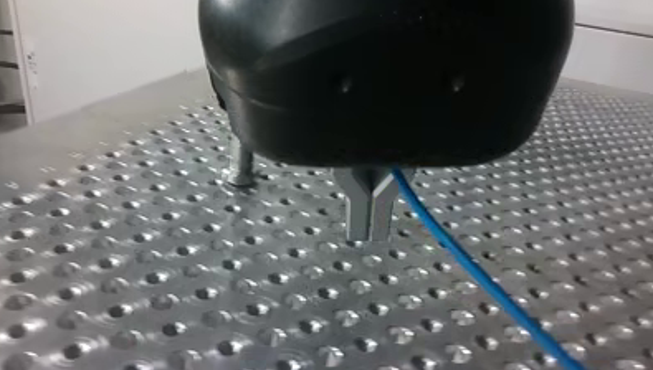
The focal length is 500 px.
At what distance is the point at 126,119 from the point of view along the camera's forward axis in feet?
1.046

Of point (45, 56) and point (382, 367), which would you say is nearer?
point (382, 367)

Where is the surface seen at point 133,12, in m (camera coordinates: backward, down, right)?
(-1.306, -0.439, -0.492)

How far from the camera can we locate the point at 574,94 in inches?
21.80

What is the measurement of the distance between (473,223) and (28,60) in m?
1.580

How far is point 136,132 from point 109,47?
1.213 meters

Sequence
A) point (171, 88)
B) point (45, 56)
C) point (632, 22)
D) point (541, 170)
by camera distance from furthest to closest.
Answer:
point (45, 56), point (632, 22), point (171, 88), point (541, 170)

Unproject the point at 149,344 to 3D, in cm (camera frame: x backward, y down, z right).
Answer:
(-15.6, 5.0, -5.5)

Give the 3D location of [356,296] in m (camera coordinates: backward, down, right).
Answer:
(-0.190, 0.043, 0.011)

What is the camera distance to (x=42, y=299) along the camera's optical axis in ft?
0.548

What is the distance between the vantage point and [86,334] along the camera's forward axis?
0.513 feet

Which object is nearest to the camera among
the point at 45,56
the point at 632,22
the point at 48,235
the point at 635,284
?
the point at 48,235

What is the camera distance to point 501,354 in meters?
0.172

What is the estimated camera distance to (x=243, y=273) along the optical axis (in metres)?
0.194

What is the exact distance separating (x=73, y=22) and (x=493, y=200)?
140.9 centimetres

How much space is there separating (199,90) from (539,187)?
25.5 cm

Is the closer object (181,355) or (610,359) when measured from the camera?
(181,355)

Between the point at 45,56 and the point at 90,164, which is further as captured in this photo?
the point at 45,56

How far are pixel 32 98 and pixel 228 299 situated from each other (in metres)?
1.622

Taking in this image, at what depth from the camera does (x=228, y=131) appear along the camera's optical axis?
0.325 m

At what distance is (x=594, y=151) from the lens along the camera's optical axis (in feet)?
1.271

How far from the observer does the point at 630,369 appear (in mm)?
174

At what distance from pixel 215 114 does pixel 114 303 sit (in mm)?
202
